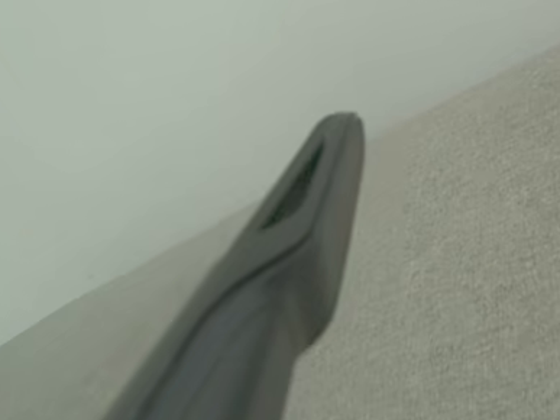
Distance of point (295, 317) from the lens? 8.9 cm from the camera.
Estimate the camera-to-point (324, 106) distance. Roughly 75.0 cm.
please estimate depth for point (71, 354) It's about 62.8 cm away.
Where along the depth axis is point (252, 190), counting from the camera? Close to 86.3 cm.
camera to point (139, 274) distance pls It's 67.6 cm away.
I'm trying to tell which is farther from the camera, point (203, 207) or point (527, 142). Probably point (203, 207).
